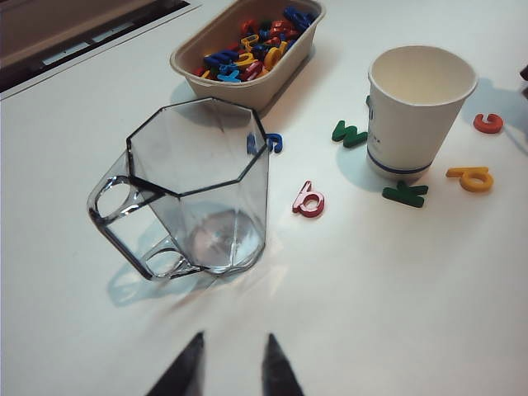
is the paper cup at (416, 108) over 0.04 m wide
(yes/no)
yes
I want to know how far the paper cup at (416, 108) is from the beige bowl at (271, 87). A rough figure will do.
about 16 cm
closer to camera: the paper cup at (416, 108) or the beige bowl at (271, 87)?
the paper cup
